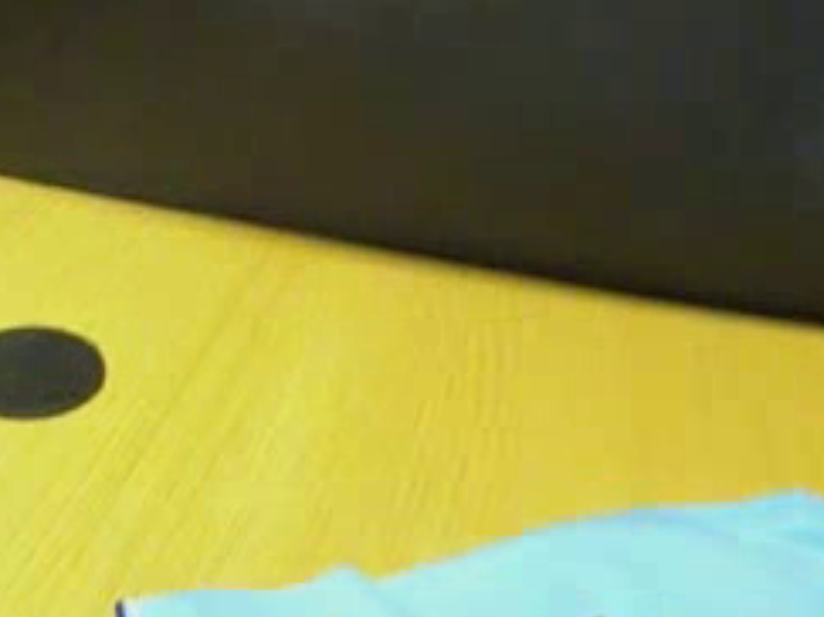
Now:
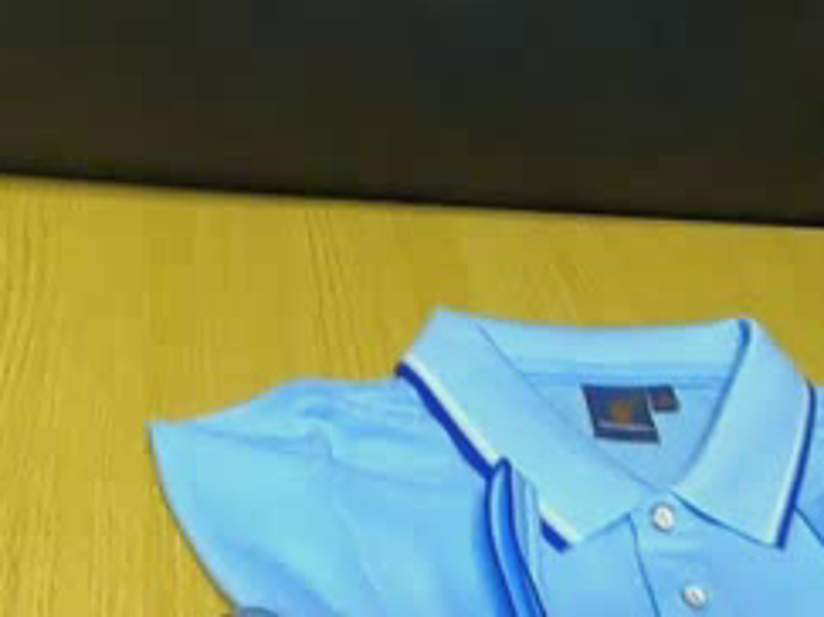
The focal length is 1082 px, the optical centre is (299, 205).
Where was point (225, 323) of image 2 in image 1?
[715, 431]
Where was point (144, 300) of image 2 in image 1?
[630, 399]
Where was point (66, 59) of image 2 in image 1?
[574, 138]
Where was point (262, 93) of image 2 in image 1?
[769, 193]
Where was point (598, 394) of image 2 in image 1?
out of view
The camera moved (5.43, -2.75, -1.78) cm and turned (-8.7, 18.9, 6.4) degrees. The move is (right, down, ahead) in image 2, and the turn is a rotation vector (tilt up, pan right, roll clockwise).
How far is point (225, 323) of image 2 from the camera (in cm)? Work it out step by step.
Same point in image 1: (715, 431)
Lens distortion: too large to triangulate
Depth by eye ≈ 39.8 cm
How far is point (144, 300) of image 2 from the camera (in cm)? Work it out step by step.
Same point in image 1: (630, 399)
Lens distortion: too large to triangulate
Depth by eye ≈ 40.3 cm
